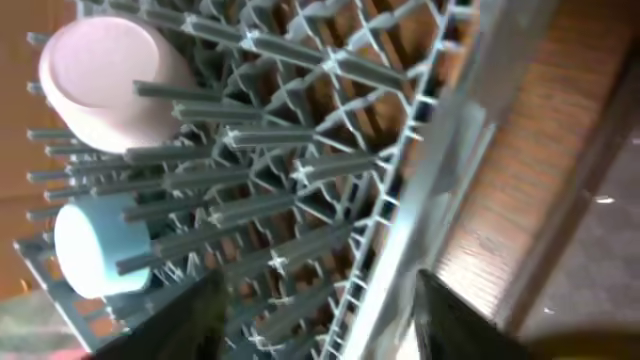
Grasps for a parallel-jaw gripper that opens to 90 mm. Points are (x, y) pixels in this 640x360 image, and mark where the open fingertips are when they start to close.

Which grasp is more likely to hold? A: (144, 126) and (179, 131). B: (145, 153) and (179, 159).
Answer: B

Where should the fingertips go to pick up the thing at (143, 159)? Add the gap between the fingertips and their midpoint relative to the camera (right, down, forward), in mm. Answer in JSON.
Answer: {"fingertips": [[161, 176], [162, 131]], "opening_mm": 39, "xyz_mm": [-131, -20, 274]}

